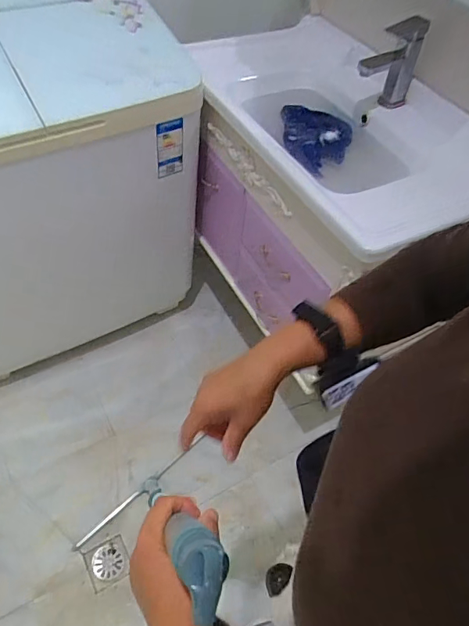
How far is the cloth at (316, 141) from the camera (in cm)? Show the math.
Opposite edges: (282, 138), (352, 138)
Actual size ≈ 15.8 cm
Apparent size = 352 − 282 = 70 px
Focal length ≈ 450 px
Distance = focal length × actual size / apparent size = 450 × 15.8 / 70 = 101.6 cm
